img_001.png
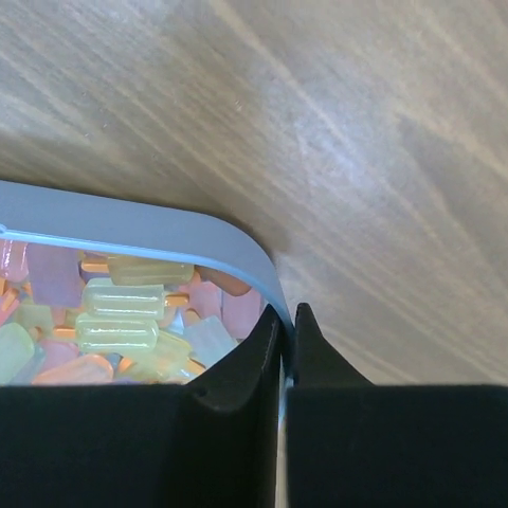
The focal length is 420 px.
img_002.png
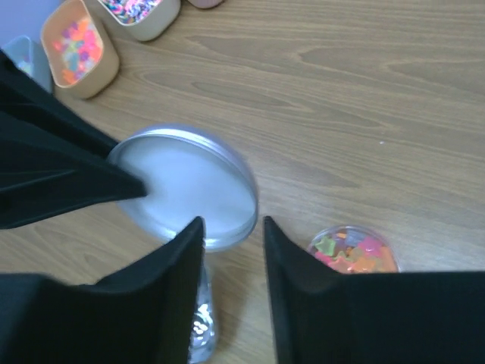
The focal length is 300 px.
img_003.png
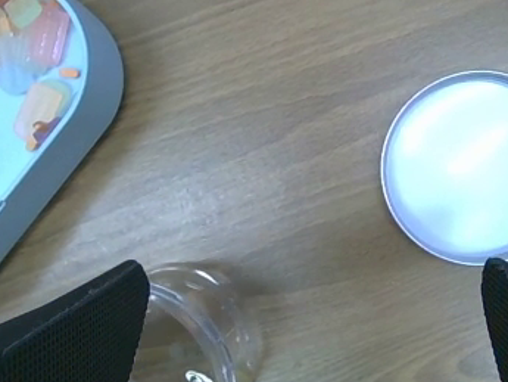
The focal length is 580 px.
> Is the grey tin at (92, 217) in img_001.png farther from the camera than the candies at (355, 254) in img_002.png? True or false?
false
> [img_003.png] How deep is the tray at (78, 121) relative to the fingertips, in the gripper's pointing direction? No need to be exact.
10 cm
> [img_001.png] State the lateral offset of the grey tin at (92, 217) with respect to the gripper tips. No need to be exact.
left by 6 cm
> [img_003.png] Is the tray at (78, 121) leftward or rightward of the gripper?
left
